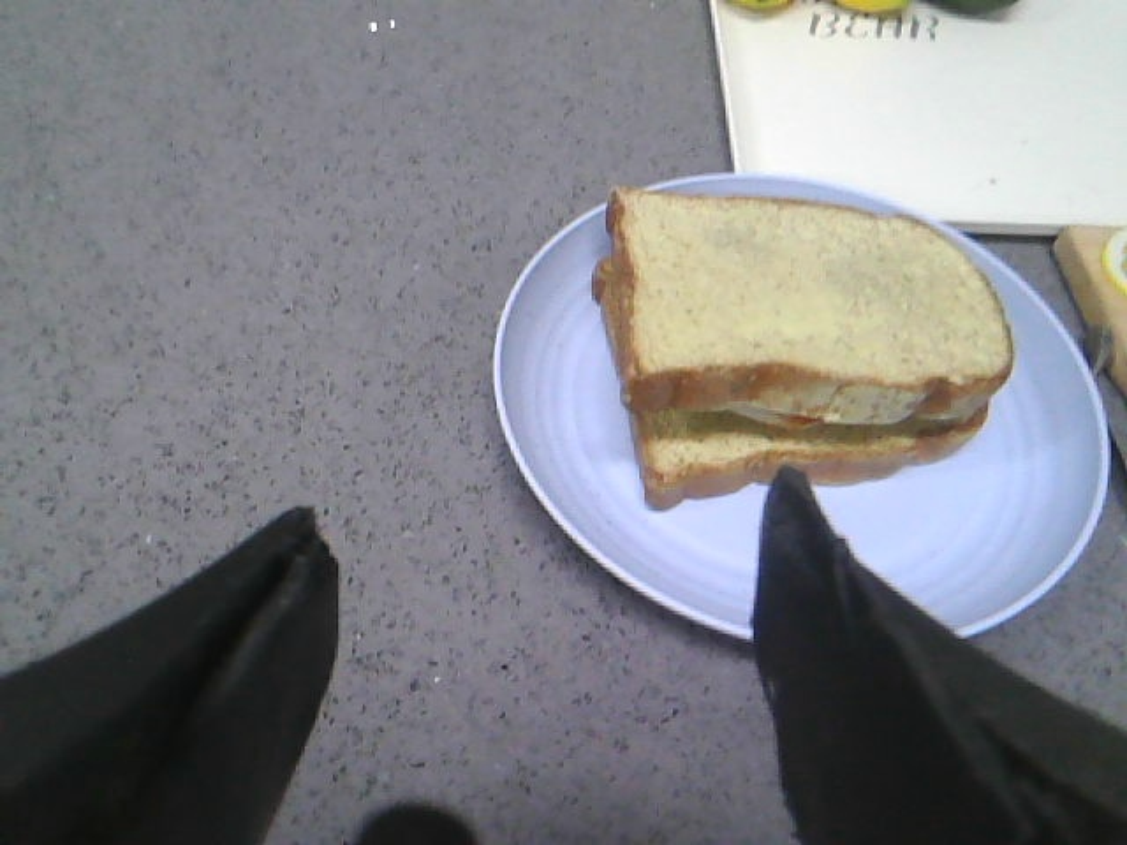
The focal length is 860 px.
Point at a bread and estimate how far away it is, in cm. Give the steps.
Pixel: (784, 312)
Edge pixels: (597, 299), (1007, 327)
Size in the image = √((1007 - 597)² + (327 - 299)²) = 411 px
Actual size ≈ 15.1 cm
Distance from the camera = focal length × actual size / size in the image = 860 × 15.1 / 411 = 31.6 cm
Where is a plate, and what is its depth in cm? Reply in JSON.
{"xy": [972, 532], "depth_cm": 31.6}
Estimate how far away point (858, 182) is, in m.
0.438
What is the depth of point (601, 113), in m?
0.472
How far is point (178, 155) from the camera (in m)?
0.440
